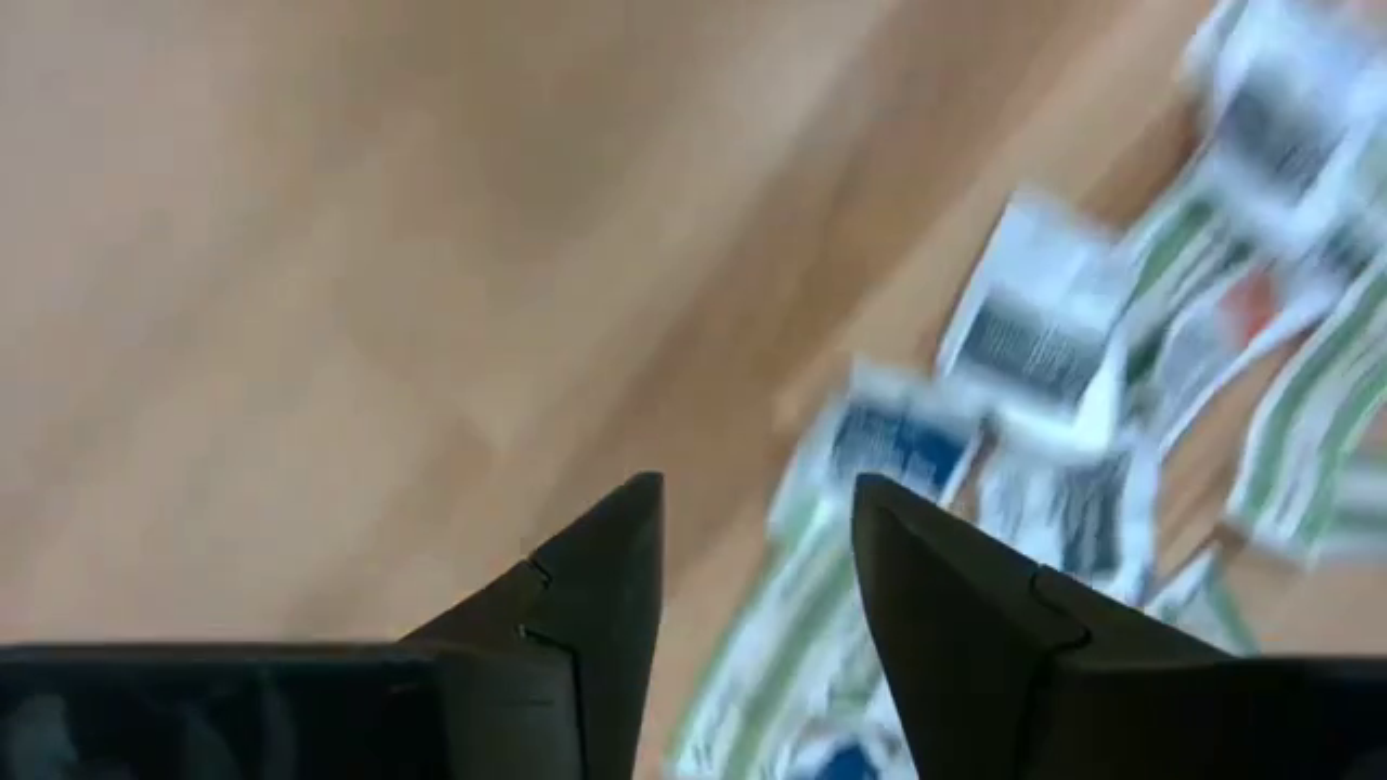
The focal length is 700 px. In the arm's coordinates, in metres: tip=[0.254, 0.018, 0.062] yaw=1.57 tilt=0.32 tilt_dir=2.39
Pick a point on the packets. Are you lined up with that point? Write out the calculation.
Packets: pixel (1041, 349)
Spot straight below the gripper: (683, 444)
Error right in the image ≈ 0.092 m
Error up in the image ≈ 0.022 m
Image right, in the arm's axes = (cos(yaw), sin(yaw)) = (cos(1.57), sin(1.57)) = (0.001, 1.000)
Image up, in the arm's axes = (-sin(yaw), cos(yaw)) = (-1.000, 0.001)
Move = error right × image right + error up × image up = 0.092 × (0.001, 1.000) + 0.022 × (-1.000, 0.001) = (-0.022, 0.092) m
Goal = tip + move = (0.254, 0.018) + (-0.022, 0.092) = (0.232, 0.110) m
Distance to move = √((-0.022)² + 0.092²) = 0.095 m
Lined up (within 0.02 m)? 0.095 ≥ 0.02, so no
